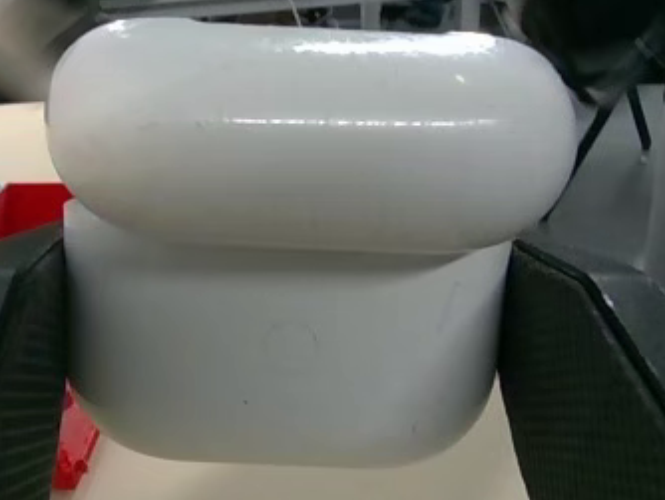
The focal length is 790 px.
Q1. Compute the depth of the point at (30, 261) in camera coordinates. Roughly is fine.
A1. 8cm

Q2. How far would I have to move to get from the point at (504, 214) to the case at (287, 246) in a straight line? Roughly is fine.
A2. 2cm

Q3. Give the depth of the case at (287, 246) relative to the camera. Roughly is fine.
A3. 8cm

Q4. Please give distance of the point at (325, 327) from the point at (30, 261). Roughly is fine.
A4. 3cm

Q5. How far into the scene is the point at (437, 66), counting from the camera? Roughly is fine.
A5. 8cm

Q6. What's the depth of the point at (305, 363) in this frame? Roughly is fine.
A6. 8cm

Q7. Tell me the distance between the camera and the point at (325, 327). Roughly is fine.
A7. 8cm

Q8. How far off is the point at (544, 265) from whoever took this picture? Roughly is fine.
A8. 8cm

